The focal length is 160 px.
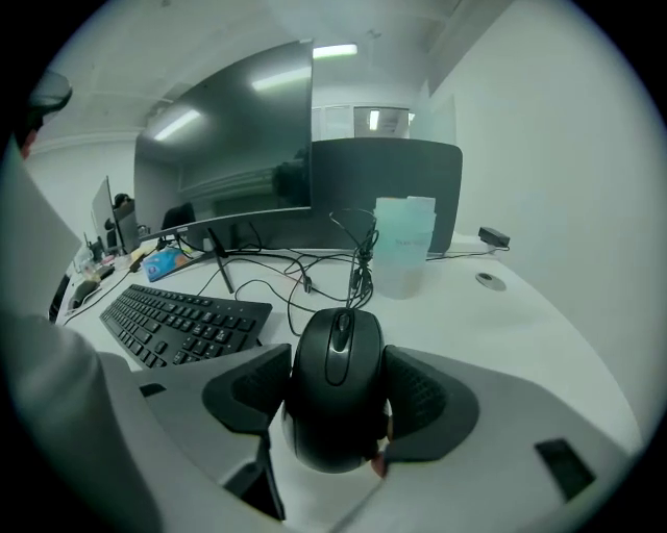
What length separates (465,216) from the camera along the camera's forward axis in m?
1.335

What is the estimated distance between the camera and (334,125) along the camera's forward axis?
2.236 m

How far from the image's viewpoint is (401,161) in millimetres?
252

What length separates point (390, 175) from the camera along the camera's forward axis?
0.268 metres

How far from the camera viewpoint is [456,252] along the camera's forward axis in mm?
369

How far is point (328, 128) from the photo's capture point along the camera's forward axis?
7.455ft

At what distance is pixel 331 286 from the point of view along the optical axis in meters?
0.264

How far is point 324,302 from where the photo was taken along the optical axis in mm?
228

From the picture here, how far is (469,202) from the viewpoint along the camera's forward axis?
125.0 cm
